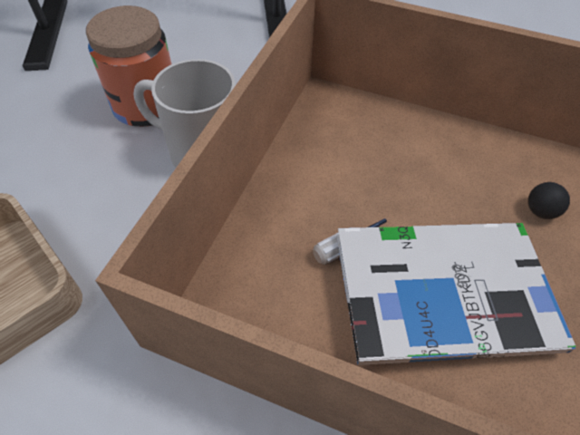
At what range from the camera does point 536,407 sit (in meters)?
0.380

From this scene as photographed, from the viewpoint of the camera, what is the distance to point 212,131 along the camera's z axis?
1.279 feet

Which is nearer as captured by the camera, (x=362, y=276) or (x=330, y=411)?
(x=330, y=411)

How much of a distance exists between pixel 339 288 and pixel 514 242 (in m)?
0.167

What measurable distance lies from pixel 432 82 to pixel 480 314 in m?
0.285

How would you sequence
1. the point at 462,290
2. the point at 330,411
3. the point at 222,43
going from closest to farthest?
1. the point at 330,411
2. the point at 462,290
3. the point at 222,43

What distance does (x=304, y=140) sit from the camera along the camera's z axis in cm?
54.7

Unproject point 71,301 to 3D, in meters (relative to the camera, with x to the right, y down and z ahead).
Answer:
(-0.189, 0.072, 0.412)

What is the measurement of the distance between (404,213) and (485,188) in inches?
3.84

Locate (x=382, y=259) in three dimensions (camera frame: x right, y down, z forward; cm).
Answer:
(8.2, 3.7, 42.1)

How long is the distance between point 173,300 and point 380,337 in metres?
0.170

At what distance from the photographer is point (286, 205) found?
49.3 cm

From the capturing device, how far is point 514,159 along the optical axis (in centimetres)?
53.5

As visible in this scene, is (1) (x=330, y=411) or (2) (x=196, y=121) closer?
(1) (x=330, y=411)

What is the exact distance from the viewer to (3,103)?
0.582 m

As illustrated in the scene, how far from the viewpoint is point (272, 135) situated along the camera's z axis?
0.538 metres

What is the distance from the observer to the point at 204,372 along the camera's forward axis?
0.390 m
